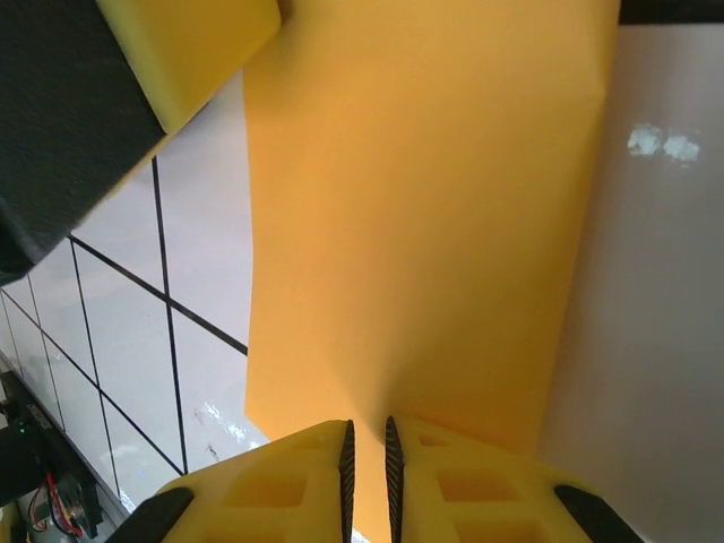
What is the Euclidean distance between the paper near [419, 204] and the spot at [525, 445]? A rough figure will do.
Looks like 2 inches.
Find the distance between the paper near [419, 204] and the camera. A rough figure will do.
That's 4 inches.
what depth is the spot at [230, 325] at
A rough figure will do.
Roughly 6 inches.
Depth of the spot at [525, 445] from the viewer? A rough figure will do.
The camera is 4 inches from the spot at [525, 445].
